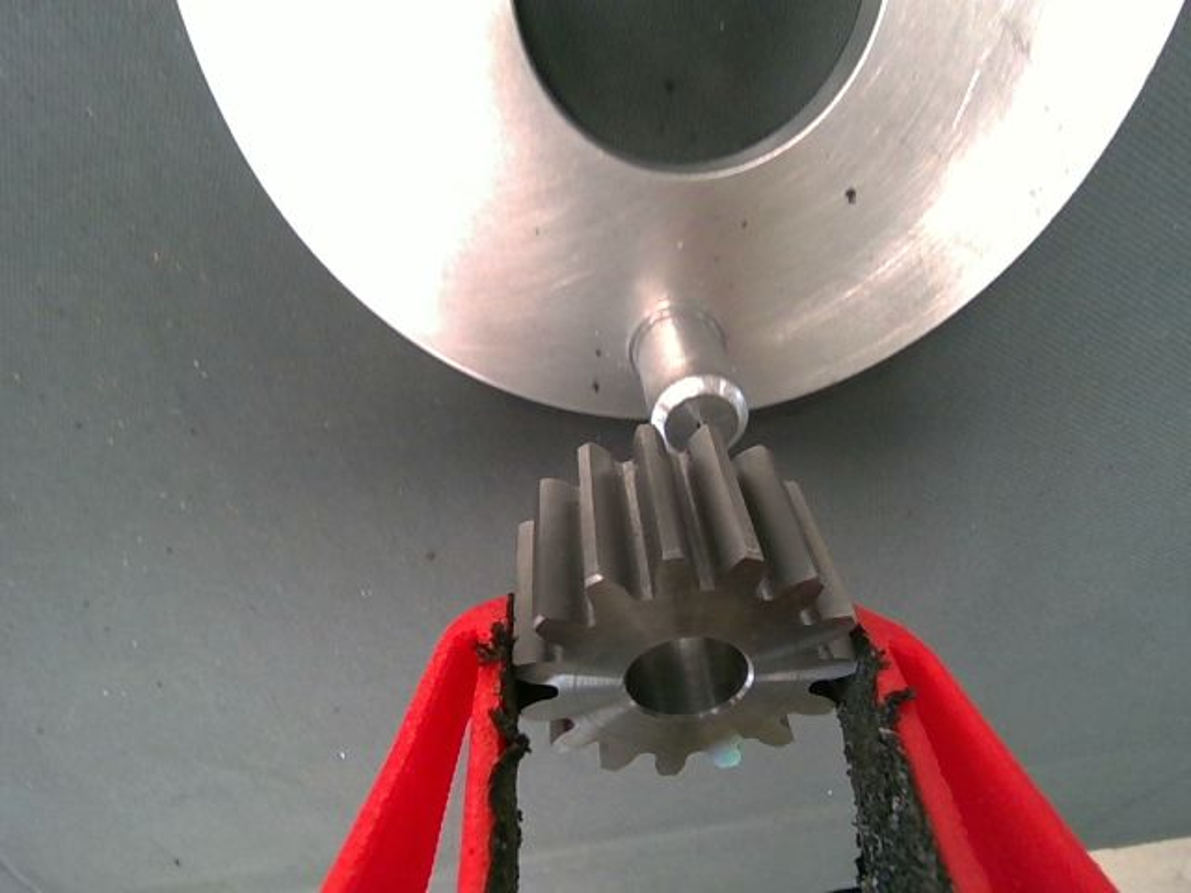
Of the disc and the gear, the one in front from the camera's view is the gear.
